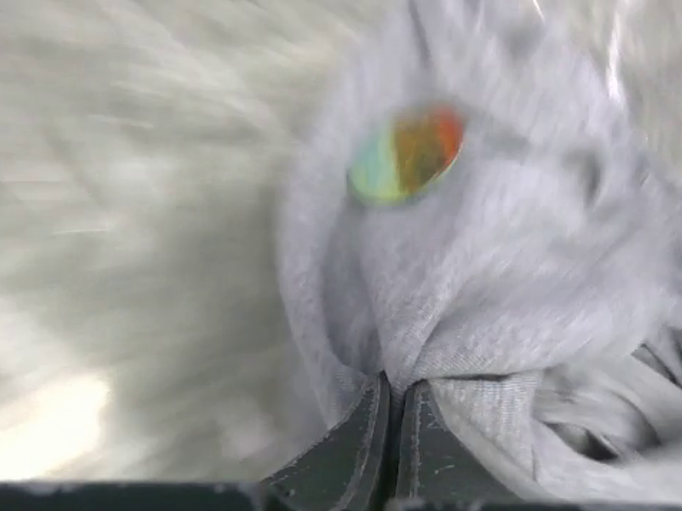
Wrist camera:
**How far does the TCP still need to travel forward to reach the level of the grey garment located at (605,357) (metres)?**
0.060 metres

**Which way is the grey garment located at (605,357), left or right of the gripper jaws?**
Right

